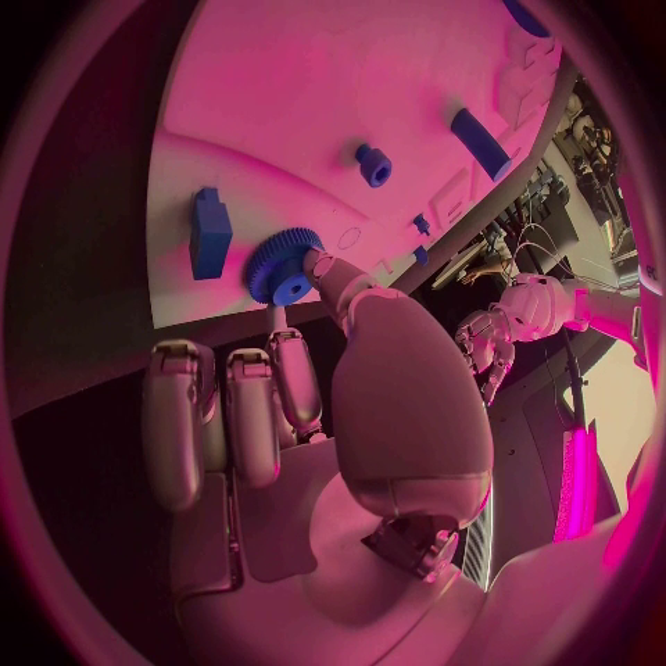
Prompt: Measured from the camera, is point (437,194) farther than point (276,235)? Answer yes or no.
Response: yes

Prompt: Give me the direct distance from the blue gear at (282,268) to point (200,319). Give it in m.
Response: 0.083 meters

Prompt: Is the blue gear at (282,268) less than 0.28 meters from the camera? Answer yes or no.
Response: yes

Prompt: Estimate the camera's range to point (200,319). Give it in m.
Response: 0.134 meters

